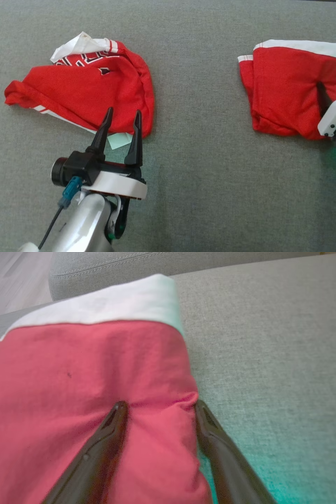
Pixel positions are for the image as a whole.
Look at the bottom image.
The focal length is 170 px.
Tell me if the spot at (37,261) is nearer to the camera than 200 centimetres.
Yes
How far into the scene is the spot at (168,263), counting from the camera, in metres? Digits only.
0.322
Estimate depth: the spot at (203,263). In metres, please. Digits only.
0.320
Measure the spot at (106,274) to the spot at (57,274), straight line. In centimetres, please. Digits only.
11.1
